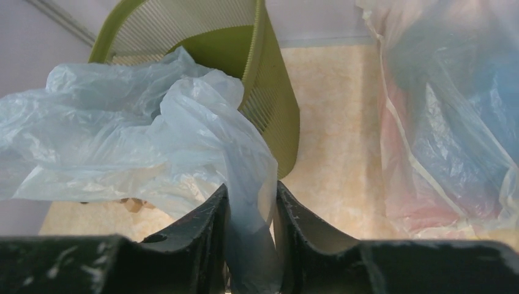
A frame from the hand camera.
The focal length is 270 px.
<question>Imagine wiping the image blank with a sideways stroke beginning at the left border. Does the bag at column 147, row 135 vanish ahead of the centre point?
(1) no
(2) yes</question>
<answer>2</answer>
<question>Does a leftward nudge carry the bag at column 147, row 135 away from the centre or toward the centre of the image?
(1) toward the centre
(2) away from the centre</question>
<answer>2</answer>
